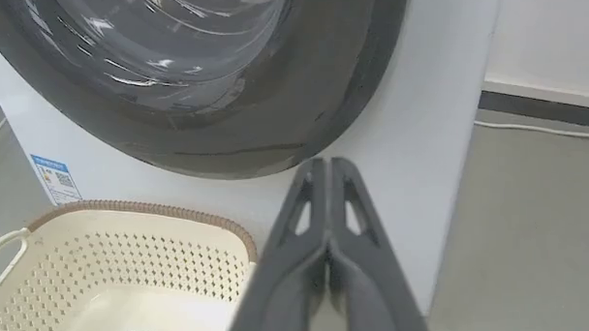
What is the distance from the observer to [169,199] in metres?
0.64

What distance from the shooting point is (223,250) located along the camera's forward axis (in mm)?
594

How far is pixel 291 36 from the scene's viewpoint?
0.36 metres

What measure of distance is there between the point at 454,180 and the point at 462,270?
29.5 centimetres

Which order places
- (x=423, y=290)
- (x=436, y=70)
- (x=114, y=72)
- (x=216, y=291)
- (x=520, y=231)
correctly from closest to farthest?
(x=436, y=70) → (x=114, y=72) → (x=423, y=290) → (x=216, y=291) → (x=520, y=231)

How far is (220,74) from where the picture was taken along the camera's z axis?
460mm

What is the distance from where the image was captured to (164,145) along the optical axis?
0.51 metres

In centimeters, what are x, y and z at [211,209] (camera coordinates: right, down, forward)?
(-10.7, 5.6, 62.0)

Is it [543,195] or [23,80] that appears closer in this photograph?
[23,80]

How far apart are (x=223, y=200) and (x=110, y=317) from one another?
0.23 m

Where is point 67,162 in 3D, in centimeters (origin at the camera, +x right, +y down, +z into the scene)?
(-32.1, -0.5, 68.2)

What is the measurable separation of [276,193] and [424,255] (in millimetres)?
180

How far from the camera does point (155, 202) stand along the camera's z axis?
0.66 meters

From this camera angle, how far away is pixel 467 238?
72.8cm

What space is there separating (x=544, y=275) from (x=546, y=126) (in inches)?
14.24

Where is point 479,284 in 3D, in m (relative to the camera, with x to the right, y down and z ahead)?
(0.259, 0.168, 0.666)

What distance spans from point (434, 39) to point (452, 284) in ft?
1.39

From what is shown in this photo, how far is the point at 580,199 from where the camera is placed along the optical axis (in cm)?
77.0

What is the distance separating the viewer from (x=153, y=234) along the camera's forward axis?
62.0 centimetres

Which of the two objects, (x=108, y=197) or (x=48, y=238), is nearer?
(x=48, y=238)

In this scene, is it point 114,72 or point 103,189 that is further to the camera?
point 103,189

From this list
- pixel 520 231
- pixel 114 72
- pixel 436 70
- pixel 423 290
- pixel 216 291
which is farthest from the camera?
pixel 520 231

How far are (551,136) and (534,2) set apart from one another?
26.1 centimetres
